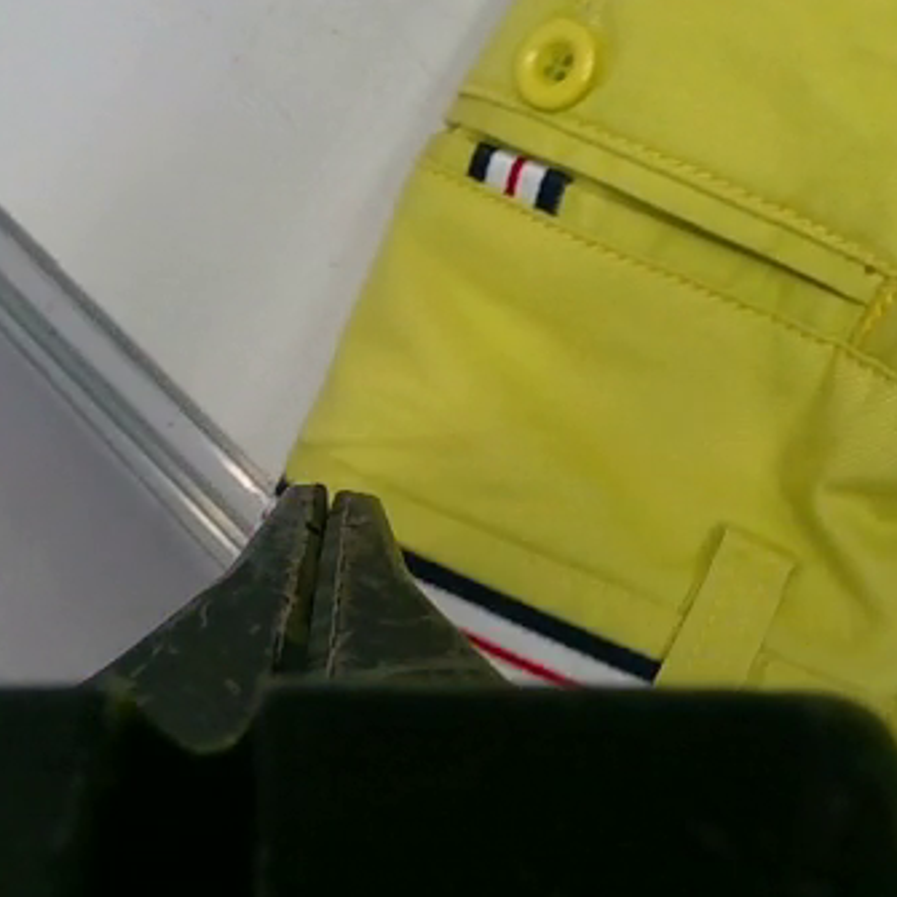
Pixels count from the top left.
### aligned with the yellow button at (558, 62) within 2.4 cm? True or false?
False

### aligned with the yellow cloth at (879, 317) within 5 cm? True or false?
False

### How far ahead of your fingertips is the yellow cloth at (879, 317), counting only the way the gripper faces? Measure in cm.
Something like 3.7 cm.

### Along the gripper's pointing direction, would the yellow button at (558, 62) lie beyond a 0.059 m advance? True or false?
True

